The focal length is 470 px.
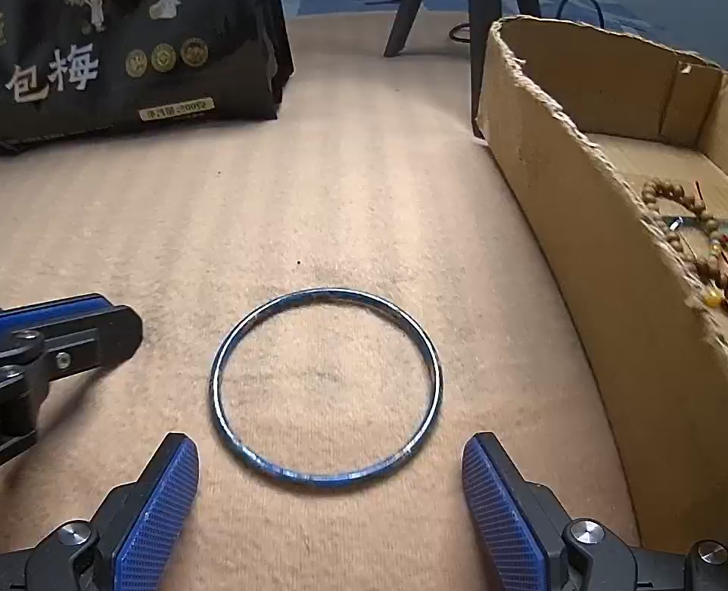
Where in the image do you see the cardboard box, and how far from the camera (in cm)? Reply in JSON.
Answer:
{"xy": [590, 239], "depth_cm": 12.0}

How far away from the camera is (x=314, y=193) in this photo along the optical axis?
7.79 inches

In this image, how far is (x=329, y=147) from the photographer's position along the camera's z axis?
0.735 ft

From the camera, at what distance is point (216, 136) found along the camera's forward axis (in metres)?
0.237

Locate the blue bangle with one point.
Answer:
(325, 387)

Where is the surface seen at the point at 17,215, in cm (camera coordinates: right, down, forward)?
(-18.9, -4.7, 20.1)

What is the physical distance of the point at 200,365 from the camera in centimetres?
14.1

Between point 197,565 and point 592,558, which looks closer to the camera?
point 592,558

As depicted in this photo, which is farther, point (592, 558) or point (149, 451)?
point (149, 451)

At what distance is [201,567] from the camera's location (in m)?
0.100

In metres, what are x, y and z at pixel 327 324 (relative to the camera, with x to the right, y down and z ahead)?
(-0.012, 0.009, 0.152)

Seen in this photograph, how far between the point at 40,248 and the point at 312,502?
17.5 centimetres

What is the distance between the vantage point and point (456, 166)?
212 mm

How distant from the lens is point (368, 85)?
0.277m

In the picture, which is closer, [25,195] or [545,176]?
[545,176]

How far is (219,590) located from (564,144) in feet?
0.501

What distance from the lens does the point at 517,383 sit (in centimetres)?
13.6

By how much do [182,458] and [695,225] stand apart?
22.7cm

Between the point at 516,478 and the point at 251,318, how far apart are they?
9.9cm
